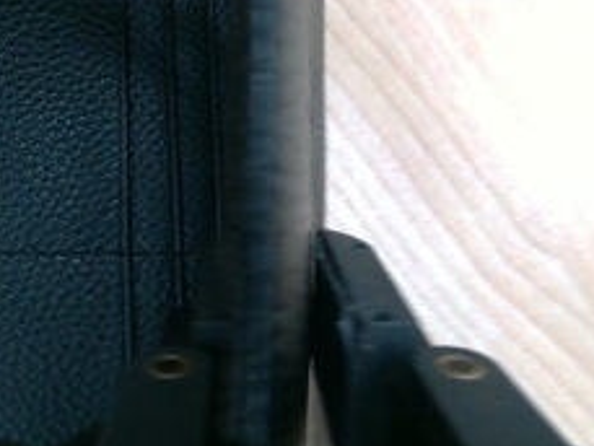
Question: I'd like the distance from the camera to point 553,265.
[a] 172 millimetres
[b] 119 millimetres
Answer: [a] 172 millimetres

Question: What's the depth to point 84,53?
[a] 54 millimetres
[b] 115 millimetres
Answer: [b] 115 millimetres

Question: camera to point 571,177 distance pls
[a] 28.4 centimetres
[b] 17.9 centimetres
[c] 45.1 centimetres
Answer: [b] 17.9 centimetres

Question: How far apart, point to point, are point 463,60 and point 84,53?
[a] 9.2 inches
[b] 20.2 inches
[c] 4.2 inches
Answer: [c] 4.2 inches

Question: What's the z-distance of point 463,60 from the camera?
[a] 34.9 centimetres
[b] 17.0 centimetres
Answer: [b] 17.0 centimetres

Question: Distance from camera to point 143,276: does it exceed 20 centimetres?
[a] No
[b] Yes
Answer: [a] No

